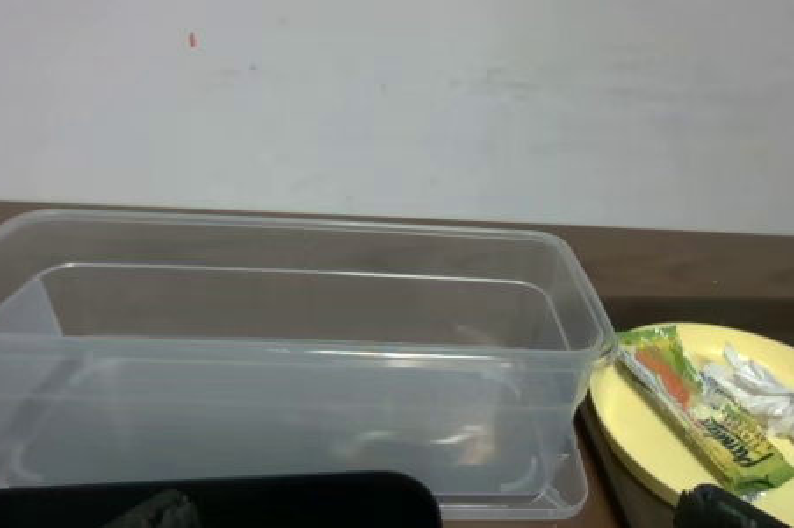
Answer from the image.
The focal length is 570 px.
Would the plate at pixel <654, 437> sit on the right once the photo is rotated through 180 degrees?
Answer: no
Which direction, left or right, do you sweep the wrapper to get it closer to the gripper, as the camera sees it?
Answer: left
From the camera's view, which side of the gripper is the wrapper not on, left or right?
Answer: left
